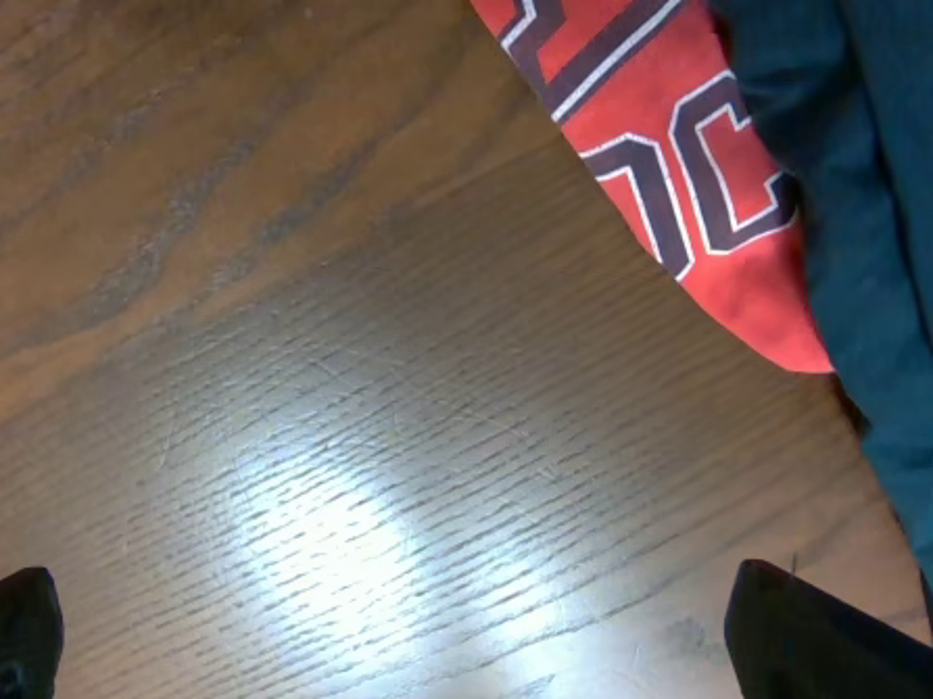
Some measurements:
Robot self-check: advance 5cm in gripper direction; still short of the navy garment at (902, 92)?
yes
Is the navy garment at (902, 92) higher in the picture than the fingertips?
Yes.
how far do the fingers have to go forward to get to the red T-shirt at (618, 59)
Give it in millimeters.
I'd say 125mm.
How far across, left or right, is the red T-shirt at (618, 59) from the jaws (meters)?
Probably 0.060m right.
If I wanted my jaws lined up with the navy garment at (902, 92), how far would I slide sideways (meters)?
I'd say 0.119m right.
